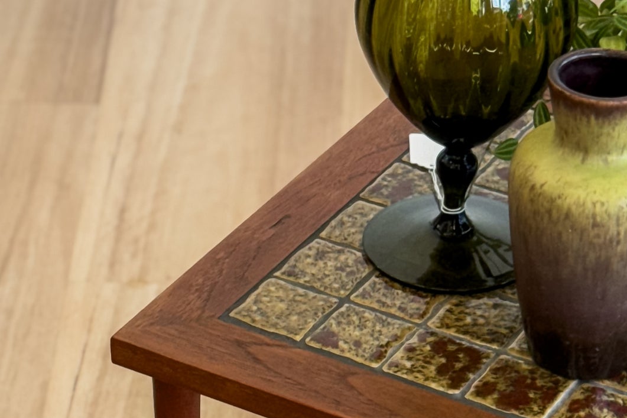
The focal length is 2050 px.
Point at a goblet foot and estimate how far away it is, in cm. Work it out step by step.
Position in the image: (437, 253)
Edges: (362, 238), (510, 253)
Size in the image = √((510 − 362)² + (253 − 238)²) = 149 px
True size ≈ 10.3 cm
Distance = focal length × true size ÷ size in the image = 2050 × 10.3 ÷ 149 = 141.7 cm
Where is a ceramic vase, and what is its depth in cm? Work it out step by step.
Position in the image: (592, 215)
Edges: (579, 376), (607, 51)
Size in the image = √((607 − 579)² + (376 − 51)²) = 326 px
True size ≈ 19.7 cm
Distance = focal length × true size ÷ size in the image = 2050 × 19.7 ÷ 326 = 123.9 cm
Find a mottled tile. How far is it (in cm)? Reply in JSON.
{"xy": [602, 417], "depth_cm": 129.0}
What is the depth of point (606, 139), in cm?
121.0
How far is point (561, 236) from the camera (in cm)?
123.5
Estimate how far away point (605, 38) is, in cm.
133.4
